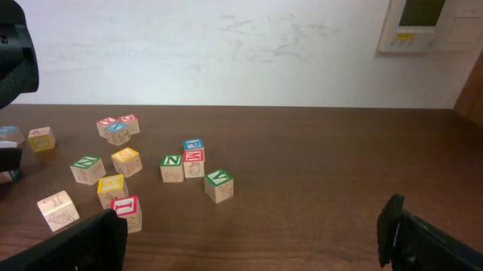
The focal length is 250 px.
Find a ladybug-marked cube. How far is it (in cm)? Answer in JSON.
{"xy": [87, 168], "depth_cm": 34.7}
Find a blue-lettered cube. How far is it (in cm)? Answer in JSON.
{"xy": [118, 135], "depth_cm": 45.0}
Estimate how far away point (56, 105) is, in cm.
61.8
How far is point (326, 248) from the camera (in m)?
0.275
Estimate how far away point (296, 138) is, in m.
0.492
